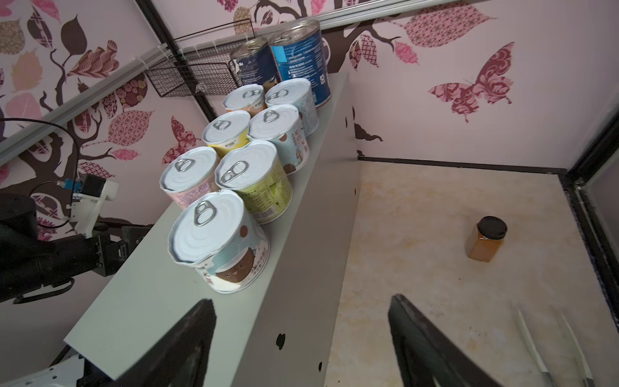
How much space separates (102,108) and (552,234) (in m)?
1.19

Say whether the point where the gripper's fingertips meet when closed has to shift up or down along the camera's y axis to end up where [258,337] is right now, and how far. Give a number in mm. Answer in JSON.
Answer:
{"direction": "down", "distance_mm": 80}

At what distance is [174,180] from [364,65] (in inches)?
22.67

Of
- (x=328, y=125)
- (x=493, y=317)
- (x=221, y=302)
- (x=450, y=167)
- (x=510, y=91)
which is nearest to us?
(x=221, y=302)

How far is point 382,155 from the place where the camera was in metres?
0.79

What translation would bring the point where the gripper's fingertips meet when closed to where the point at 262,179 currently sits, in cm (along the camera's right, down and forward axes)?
(-3.8, -5.4, 12.6)

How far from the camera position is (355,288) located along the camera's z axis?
51.4 centimetres

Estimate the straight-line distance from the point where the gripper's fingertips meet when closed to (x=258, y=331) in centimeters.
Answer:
13.2

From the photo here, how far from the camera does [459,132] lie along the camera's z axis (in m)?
0.64

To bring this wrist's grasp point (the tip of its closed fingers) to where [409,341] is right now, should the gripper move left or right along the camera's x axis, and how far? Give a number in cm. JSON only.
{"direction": "right", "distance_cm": 4.1}

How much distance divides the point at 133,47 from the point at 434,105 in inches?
37.09

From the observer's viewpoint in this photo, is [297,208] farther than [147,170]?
No

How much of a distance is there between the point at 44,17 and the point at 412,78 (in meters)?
0.94

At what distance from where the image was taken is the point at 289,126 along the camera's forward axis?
0.27m

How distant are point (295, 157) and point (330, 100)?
173 mm

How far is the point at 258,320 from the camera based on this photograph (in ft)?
0.64

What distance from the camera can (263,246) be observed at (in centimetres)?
22.0

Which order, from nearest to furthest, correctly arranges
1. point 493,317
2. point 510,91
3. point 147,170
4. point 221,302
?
point 221,302
point 493,317
point 510,91
point 147,170

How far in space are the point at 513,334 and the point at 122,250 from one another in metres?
0.69

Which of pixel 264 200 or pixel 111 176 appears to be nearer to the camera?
pixel 264 200

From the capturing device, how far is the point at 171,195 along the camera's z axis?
0.837 ft

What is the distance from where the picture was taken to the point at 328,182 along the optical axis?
369 millimetres

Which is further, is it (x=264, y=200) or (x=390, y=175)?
(x=390, y=175)

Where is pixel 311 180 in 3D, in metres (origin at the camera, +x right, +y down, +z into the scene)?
(0.015, -0.003, 0.297)

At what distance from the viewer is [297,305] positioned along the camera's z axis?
0.888 feet

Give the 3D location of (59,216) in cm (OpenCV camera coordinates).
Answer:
(-65.7, 8.7, 59.0)

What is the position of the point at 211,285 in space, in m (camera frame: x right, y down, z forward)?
(-0.090, 0.096, 0.218)
